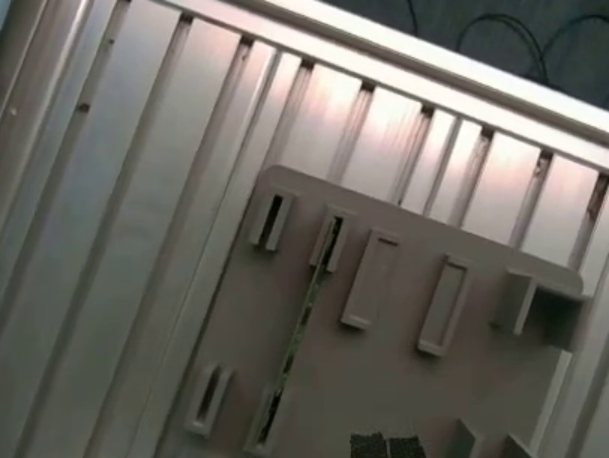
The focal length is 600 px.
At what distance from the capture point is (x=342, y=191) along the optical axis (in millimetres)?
357

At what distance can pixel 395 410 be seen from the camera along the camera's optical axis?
0.353 meters

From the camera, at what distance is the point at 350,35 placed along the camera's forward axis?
364 mm

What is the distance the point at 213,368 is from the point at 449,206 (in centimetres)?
17.0

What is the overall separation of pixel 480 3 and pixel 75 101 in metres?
1.031

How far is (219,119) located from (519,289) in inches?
8.06

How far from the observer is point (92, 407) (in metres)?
0.365

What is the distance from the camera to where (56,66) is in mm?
373

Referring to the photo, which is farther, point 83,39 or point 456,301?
point 83,39

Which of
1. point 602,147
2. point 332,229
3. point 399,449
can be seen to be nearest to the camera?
point 399,449

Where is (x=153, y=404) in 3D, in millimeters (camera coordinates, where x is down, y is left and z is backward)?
(106, 90, -364)

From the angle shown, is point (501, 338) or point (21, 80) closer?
point (501, 338)

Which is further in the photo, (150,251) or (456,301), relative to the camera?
(150,251)

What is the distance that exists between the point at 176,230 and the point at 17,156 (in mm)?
106

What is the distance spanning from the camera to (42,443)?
365 mm

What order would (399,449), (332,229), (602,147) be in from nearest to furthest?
(399,449) < (332,229) < (602,147)

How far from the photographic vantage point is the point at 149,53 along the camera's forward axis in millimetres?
371

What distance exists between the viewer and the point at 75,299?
0.368m

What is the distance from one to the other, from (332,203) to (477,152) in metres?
0.098

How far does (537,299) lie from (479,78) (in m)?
0.140

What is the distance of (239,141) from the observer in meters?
0.368

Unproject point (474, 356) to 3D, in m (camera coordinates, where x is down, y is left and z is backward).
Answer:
(0.077, -0.103, -0.352)

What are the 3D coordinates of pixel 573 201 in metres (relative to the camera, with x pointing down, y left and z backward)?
(-0.017, -0.168, -0.359)
